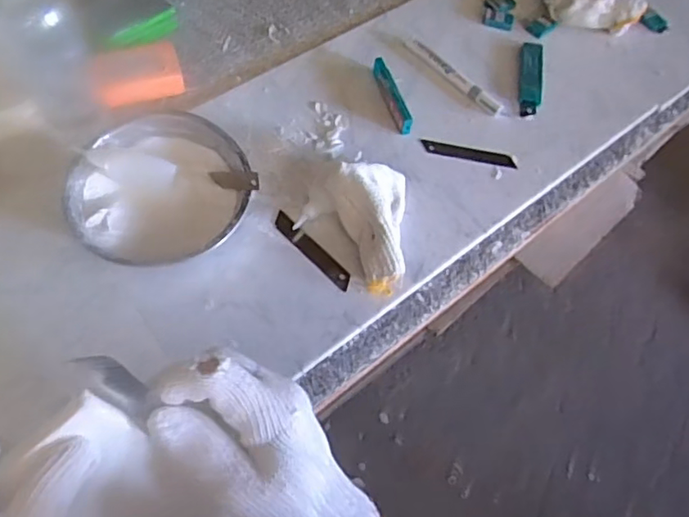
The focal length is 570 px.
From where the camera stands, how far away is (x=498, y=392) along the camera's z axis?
1.33 m

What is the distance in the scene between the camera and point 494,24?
0.71m

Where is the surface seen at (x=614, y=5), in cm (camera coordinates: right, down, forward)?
(32.2, -30.7, 69.6)

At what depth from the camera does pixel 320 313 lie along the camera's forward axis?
51.2 cm

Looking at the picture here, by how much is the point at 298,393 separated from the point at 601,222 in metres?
1.23

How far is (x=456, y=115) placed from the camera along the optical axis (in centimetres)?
64.0

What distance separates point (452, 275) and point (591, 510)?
960 mm

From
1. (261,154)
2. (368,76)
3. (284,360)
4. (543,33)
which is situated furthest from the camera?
(543,33)

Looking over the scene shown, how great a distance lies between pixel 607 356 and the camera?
1414mm

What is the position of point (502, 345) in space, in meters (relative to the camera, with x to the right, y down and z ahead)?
(0.356, 0.191, 1.374)

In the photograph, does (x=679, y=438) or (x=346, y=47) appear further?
(x=679, y=438)

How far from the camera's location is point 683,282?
158.6 centimetres

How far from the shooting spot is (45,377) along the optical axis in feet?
1.50

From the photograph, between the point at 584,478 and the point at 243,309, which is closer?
the point at 243,309

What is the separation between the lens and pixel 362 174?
53.3cm

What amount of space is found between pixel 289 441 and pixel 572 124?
51.2 cm

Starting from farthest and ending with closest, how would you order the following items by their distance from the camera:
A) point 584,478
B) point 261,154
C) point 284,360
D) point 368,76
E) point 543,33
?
1. point 584,478
2. point 543,33
3. point 368,76
4. point 261,154
5. point 284,360

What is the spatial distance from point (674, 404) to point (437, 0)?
1.02 metres

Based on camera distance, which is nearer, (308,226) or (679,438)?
(308,226)

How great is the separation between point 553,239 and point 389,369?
0.47 m

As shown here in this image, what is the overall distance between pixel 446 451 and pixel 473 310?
321 millimetres

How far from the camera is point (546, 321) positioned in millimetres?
1409

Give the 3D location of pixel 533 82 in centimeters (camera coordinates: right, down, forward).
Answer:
(21.8, -20.8, 67.4)
